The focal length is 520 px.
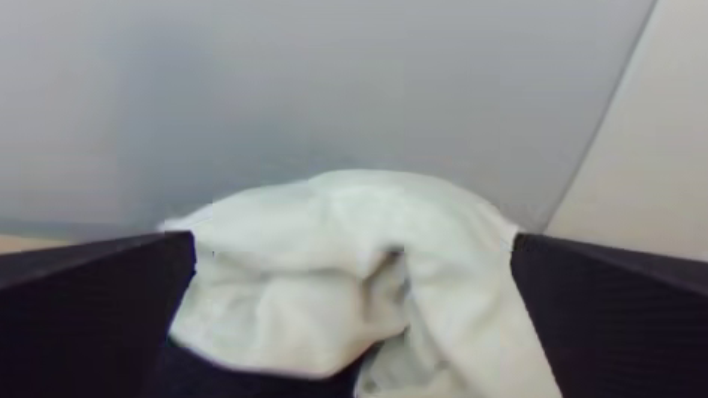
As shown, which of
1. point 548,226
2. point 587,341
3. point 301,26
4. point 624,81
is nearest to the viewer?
point 587,341

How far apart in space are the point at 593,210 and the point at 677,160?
19.1 cm

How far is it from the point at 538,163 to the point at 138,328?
62.0 centimetres

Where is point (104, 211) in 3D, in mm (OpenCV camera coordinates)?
(-247, 20, 470)

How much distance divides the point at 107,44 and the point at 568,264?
392mm

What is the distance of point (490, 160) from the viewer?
0.600 metres

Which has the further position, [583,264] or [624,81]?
[624,81]

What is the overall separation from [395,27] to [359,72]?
0.175 feet

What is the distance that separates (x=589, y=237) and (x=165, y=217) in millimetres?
674

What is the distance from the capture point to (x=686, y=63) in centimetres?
60.3

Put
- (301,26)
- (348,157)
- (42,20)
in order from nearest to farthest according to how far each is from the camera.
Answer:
(42,20), (301,26), (348,157)

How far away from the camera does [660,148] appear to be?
72.1 centimetres

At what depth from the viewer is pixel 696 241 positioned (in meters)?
1.086

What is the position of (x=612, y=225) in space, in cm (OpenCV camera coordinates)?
(45.2, 5.9, 82.5)

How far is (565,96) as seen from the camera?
0.573 metres

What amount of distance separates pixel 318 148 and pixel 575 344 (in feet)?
1.427

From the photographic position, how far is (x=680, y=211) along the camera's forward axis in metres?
0.911

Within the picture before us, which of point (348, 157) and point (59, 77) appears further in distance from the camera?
point (348, 157)

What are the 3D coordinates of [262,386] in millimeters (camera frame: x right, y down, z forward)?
(-35, 74, 190)

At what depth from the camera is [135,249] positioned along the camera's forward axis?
83 mm

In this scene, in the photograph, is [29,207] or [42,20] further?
[29,207]

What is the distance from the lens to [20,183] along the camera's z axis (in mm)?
420

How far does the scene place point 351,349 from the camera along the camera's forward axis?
0.190 metres
